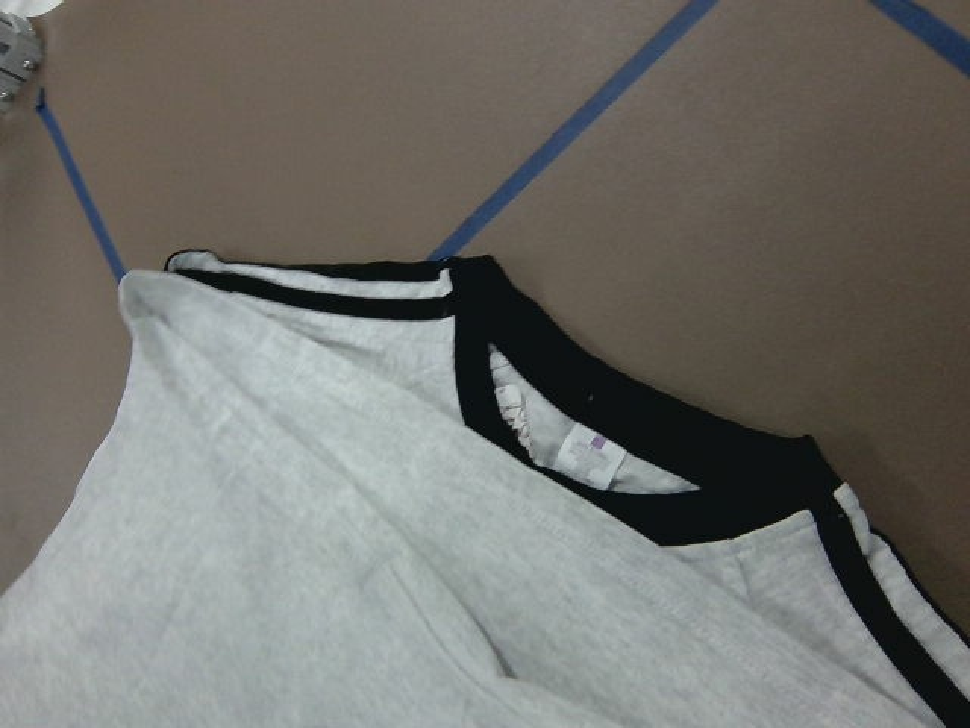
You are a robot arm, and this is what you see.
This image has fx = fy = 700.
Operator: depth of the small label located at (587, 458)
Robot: 30.0 cm.
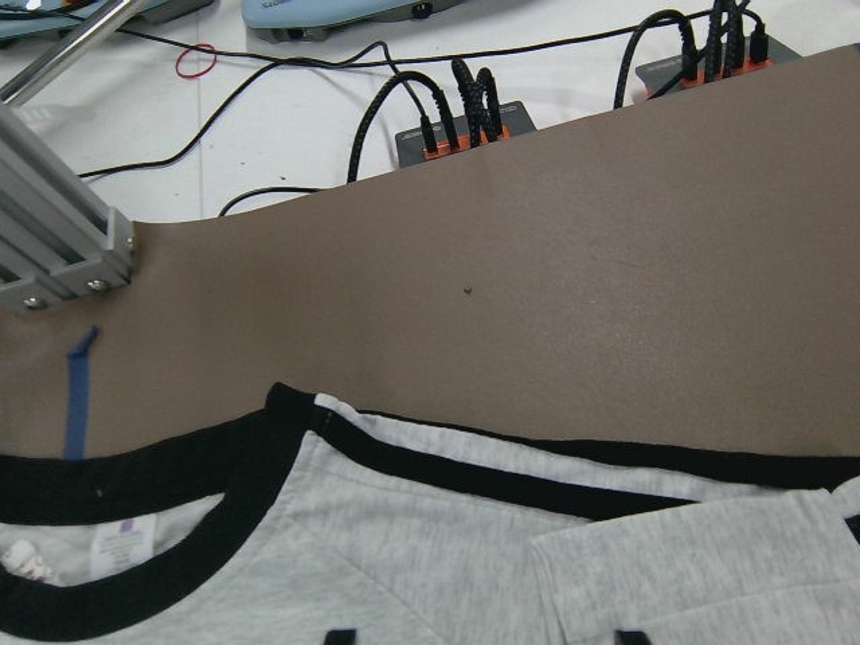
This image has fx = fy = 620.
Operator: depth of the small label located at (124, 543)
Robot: 24.9 cm.
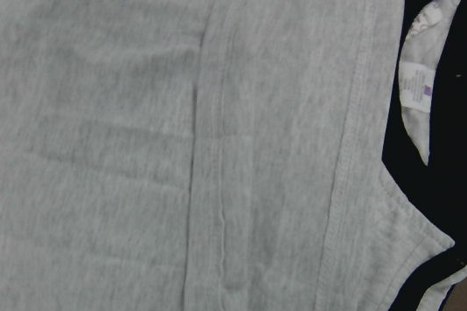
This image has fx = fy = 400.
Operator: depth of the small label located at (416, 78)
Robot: 22.2 cm.
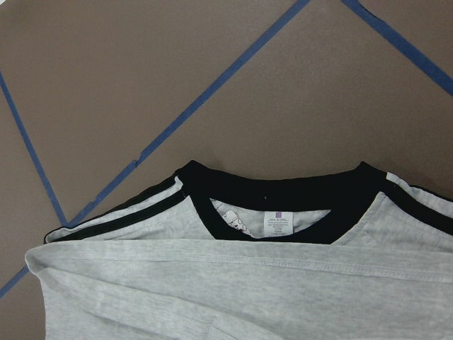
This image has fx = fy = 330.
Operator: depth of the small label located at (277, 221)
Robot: 29.0 cm.
